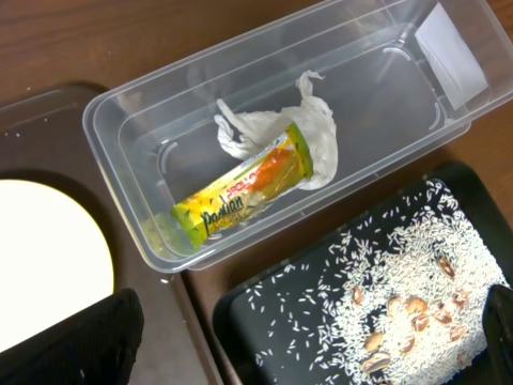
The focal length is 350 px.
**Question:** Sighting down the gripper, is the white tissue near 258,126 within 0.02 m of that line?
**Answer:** no

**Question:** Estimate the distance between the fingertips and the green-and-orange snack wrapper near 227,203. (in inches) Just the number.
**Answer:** 8.9

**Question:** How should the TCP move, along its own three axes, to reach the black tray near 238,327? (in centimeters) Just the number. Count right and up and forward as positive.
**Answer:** [-6.2, -17.3, 16.3]

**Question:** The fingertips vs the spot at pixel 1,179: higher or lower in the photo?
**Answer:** lower

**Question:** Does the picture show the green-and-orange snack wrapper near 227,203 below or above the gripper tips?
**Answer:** above

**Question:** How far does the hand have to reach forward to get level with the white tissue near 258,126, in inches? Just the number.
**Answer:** 9.5

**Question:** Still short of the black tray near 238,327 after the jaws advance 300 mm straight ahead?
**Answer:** no

